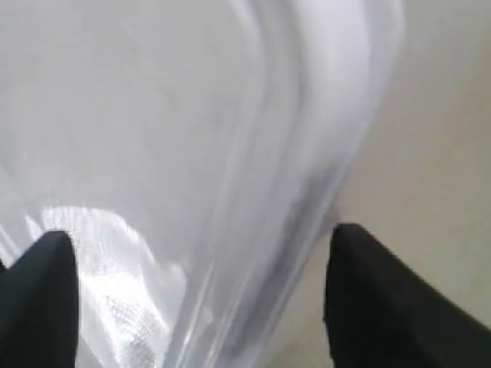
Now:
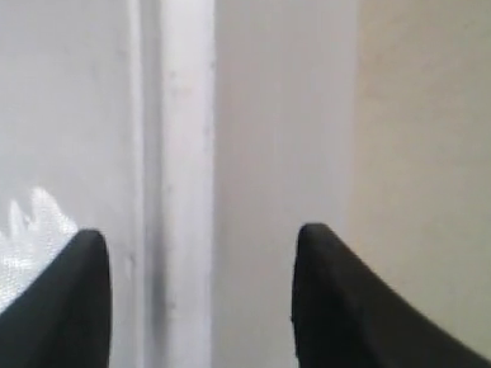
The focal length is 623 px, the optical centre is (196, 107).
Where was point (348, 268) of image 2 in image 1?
on the gripper
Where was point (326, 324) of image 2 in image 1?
on the gripper
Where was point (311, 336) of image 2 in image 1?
on the gripper
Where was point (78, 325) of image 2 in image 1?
on the gripper
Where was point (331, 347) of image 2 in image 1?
on the gripper
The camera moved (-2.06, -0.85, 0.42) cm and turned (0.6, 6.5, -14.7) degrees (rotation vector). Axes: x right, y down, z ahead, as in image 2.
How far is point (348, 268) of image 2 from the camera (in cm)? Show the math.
Match in image 1: it moves with the camera, so can't triangulate
Estimated depth ≈ 9.8 cm
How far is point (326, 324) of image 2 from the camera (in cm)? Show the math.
Match in image 1: it moves with the camera, so can't triangulate
Estimated depth ≈ 8.7 cm
